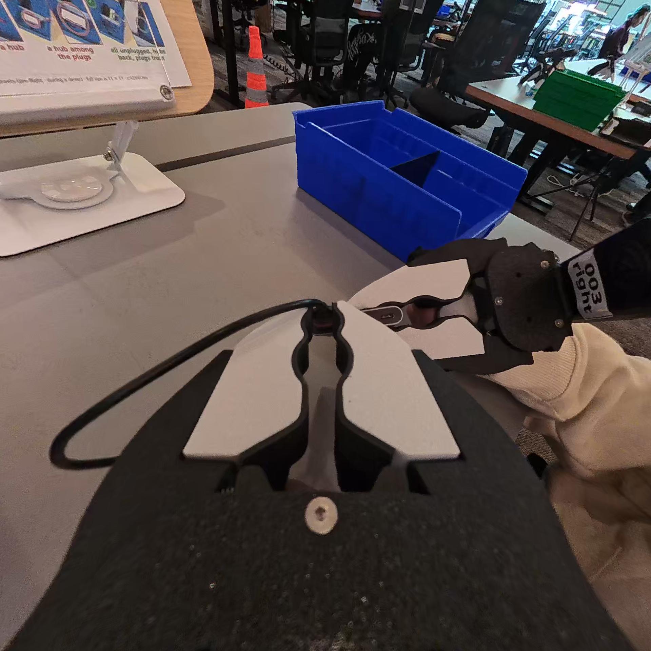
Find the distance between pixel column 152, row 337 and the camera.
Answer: That's 259 mm.
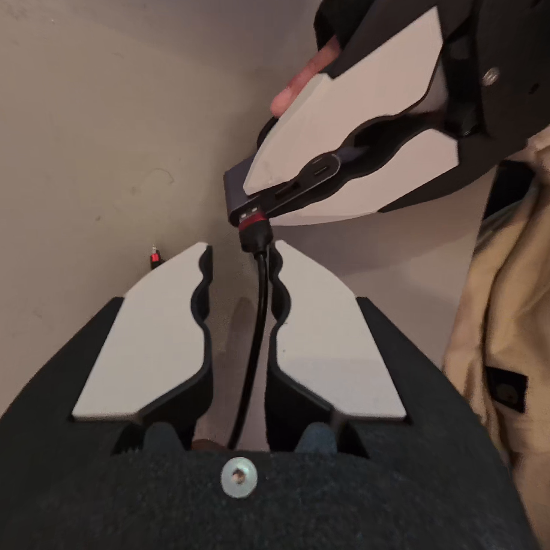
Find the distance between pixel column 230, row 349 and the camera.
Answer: That's 209 mm.
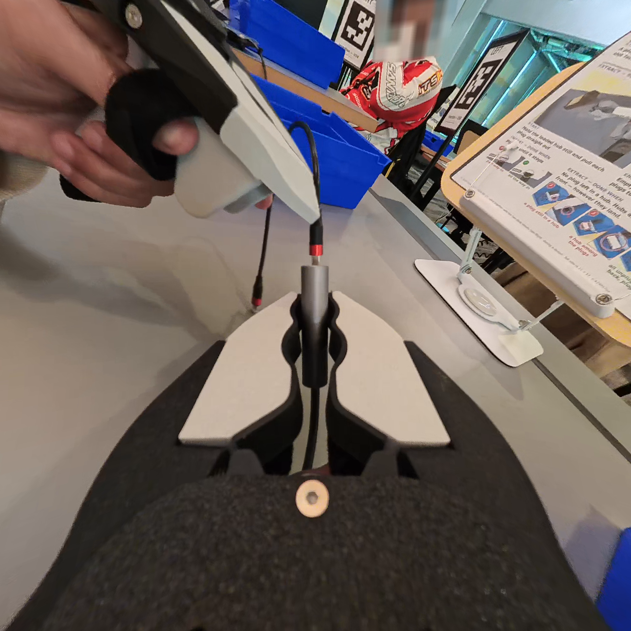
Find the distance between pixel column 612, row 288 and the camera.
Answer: That's 277 mm.
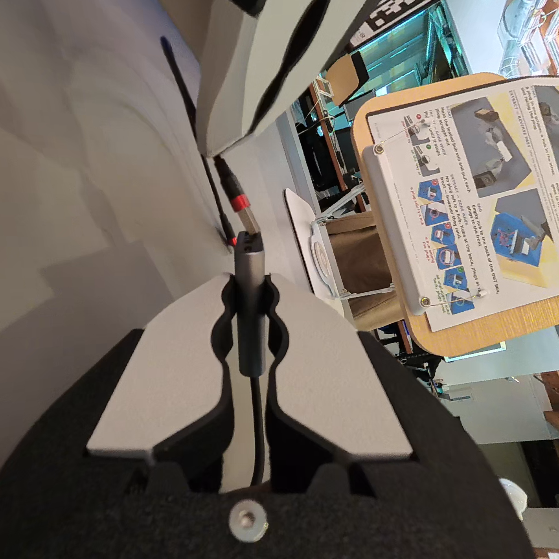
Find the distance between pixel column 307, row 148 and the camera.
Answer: That's 2865 mm.
